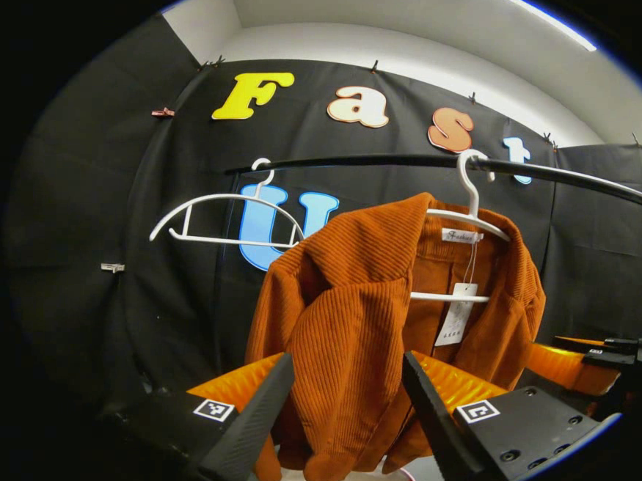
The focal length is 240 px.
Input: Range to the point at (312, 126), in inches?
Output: It's 30.3 in away.
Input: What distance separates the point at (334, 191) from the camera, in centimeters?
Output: The point at (334, 191) sits about 75.3 cm away.
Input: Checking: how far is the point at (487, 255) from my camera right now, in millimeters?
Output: Depth: 230 mm.
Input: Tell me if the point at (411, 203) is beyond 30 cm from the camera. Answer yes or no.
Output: no
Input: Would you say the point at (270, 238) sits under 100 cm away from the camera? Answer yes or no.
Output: yes
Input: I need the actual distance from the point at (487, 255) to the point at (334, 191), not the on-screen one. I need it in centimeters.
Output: Roughly 58.3 cm in a straight line.
